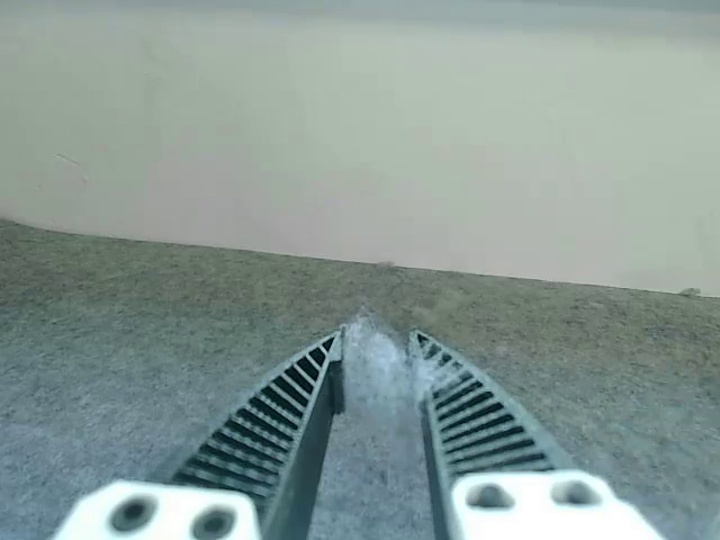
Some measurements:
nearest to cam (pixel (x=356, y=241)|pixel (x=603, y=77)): Pixel (x=603, y=77).
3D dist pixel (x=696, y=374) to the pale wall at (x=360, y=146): 12.1 inches.
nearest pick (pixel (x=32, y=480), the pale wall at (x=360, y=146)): Pixel (x=32, y=480).
